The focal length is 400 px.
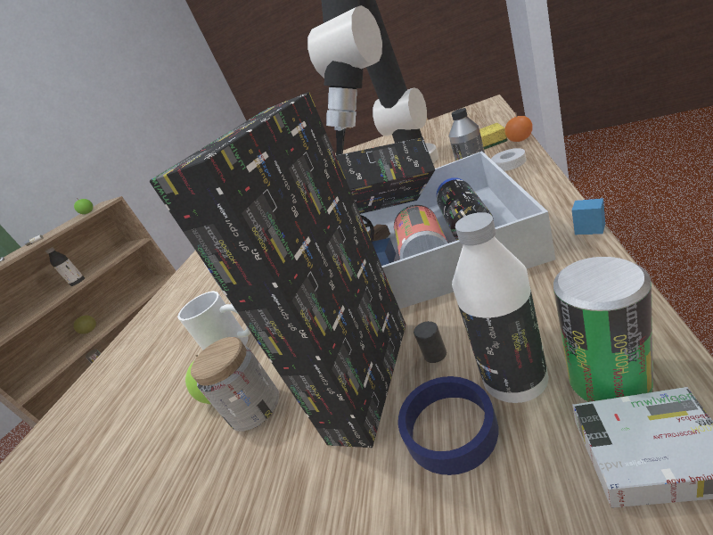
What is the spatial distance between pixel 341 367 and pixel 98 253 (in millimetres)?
1880

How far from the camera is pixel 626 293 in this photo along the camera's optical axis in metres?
0.291

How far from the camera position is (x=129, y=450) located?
547 mm

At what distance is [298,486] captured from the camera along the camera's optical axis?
404 mm

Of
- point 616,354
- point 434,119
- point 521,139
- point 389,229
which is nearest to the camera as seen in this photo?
point 616,354

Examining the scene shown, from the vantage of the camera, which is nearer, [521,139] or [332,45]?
[332,45]

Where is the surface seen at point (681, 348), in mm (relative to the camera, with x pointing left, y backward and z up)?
(-302, -372, -75)

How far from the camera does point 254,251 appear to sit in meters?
0.293

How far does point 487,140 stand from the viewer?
96.7 centimetres

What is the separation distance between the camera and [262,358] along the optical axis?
607 mm

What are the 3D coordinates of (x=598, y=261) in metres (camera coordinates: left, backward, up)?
(-0.199, -0.329, 0.005)

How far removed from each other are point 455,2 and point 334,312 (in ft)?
8.947

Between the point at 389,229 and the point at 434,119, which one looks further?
the point at 434,119

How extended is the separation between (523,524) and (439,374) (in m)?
0.170

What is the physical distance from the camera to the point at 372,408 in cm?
41.9

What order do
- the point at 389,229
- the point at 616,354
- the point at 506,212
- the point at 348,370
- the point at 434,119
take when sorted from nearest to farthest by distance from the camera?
the point at 616,354, the point at 348,370, the point at 506,212, the point at 389,229, the point at 434,119

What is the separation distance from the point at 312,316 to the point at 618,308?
0.765 ft

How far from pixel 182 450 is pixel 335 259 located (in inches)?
13.10

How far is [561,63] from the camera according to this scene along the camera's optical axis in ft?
7.896

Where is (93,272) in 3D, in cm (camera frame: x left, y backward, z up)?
(112.0, -170.4, -2.1)

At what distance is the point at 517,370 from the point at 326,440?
8.22 inches

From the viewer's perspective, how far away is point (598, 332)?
30.5cm

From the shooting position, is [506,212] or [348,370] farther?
[506,212]
